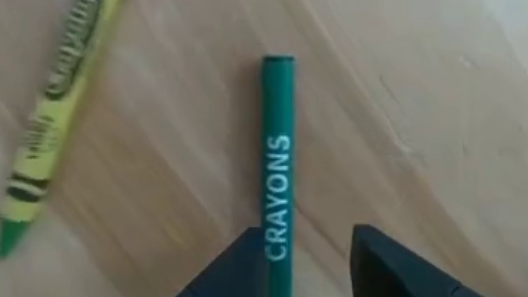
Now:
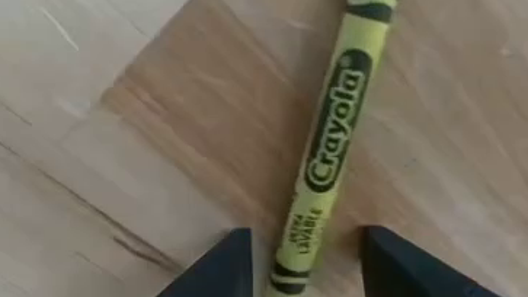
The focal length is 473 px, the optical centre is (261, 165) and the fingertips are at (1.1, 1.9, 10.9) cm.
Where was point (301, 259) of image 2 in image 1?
[30, 164]
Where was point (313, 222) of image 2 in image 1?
[43, 128]
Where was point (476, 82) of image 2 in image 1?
[210, 40]
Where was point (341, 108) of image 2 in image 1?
[72, 25]
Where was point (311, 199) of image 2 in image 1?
[45, 106]
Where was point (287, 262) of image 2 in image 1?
[17, 165]
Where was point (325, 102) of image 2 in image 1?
[64, 21]
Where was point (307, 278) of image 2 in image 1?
[43, 187]
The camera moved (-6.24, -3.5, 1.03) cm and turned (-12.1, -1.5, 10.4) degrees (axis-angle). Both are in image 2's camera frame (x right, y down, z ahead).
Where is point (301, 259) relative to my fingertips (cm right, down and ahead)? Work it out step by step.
Same point in image 1: (30, 164)
Lens distortion: small
Corrected for the turn = (30, 164) rotated by (12.1, 1.5, -10.4) degrees = (37, 105)
Disparity in x = 37 - 301 = -264 px
Pixels from centre = 37 - 261 = -224 px
Depth = (focal length × move right - pixels from centre × move ahead) / disparity = (473 × (-6.24) - (-224) × 1.03) / (-264) = (-2951.52 - (-230.72)) / (-264) = -2720.8 / (-264) = 10.3 cm
Right of the camera = (x - centre x) × depth / focal length = (301 - 261) × 10.3 / 473 = 0.9 cm
Down from the camera = (y - centre y) × depth / focal length = (259 - 165) × 10.3 / 473 = 2.0 cm
From the fingertips = (right, down, depth) - fingertips = (0.9, 2.0, 10.3) - (1.1, 1.9, 10.9) = (-0.2, 0.1, -0.6) cm
Between the fingers? yes
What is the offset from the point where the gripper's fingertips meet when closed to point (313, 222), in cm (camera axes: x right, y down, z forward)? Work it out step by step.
Same point in image 1: (43, 128)
Lens distortion: small
Corrected for the turn = (43, 128) rotated by (12.1, 1.5, -10.4) degrees = (39, 66)
Disparity in x = 39 - 313 = -274 px
Pixels from centre = 39 - 261 = -222 px
Depth = (focal length × move right - pixels from centre × move ahead) / disparity = (473 × (-6.24) - (-222) × 1.03) / (-274) = (-2951.52 - (-228.66)) / (-274) = -2722.86 / (-274) = 9.9 cm
Right of the camera = (x - centre x) × depth / focal length = (313 - 261) × 9.9 / 473 = 1.1 cm
Down from the camera = (y - centre y) × depth / focal length = (222 - 165) × 9.9 / 473 = 1.2 cm
From the fingertips = (right, down, depth) - fingertips = (1.1, 1.2, 9.9) - (1.1, 1.9, 10.9) = (0.0, -0.7, -1.0) cm
Between the fingers? yes
